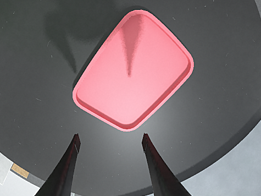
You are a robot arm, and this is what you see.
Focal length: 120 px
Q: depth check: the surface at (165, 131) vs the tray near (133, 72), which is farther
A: It's the surface at (165, 131).
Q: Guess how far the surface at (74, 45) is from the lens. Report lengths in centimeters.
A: The camera is 13.4cm from the surface at (74, 45).
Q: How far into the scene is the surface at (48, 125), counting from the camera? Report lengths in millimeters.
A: About 193mm from the camera.
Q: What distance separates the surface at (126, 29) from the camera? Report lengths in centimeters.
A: Close to 13.1cm.
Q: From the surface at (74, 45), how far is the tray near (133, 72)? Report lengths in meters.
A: About 0.088m.
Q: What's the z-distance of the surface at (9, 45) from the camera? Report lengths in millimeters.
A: Maybe 108mm.
